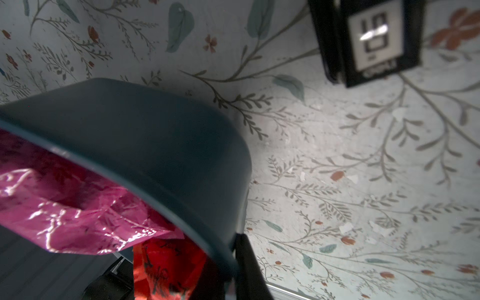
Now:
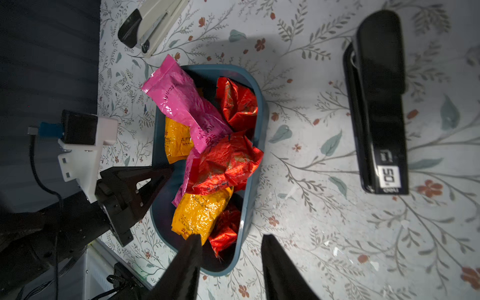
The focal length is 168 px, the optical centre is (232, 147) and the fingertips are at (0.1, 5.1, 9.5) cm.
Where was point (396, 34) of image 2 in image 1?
out of view
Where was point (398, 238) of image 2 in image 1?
[387, 137]
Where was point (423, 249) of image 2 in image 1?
[424, 142]
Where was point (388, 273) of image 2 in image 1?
[371, 183]
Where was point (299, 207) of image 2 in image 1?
[245, 138]
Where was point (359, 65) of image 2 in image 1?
out of view
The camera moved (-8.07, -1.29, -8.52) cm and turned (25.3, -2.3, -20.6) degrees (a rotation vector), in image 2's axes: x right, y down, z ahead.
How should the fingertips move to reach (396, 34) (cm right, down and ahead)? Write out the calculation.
Match in image 1: out of view, so can't triangulate
Depth ≈ 12.9 cm
Right of the camera ≈ 12.6 cm
Down from the camera ≈ -8.1 cm
Offset = (right, down, depth) - fingertips = (12.6, -8.1, 12.9) - (0.1, 5.1, 9.5) = (12.5, -13.2, 3.4) cm
Between the fingers? no
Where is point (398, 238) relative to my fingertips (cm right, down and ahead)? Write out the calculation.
Match in image 1: (387, 137)
Lens distortion: small, but non-square pixels can throw off triangulation
Depth ≈ 17.6 cm
Right of the camera ≈ 17.5 cm
Down from the camera ≈ 8.9 cm
Offset = (right, down, depth) - fingertips = (17.5, 8.9, 17.6) - (0.1, 5.1, 9.5) = (17.4, 3.8, 8.1) cm
Between the fingers? no
